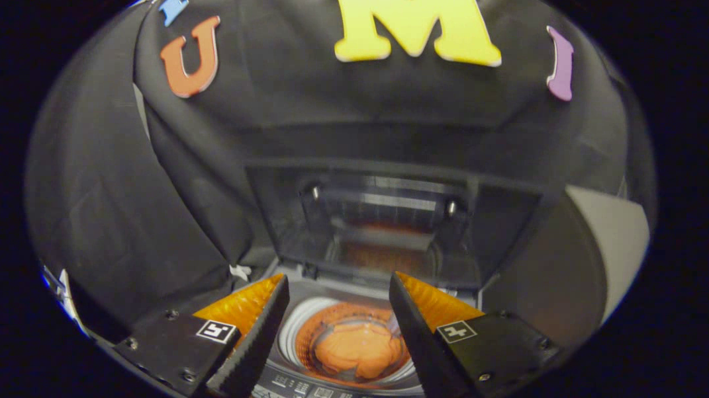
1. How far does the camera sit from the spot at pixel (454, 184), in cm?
20.1cm
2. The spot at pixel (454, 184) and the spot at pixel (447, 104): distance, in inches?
12.5in
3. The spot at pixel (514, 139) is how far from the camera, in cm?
40.8cm
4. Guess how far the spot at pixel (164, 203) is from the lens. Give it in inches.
24.5in
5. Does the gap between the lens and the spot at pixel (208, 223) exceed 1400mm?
no
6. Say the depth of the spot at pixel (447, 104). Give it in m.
0.399m
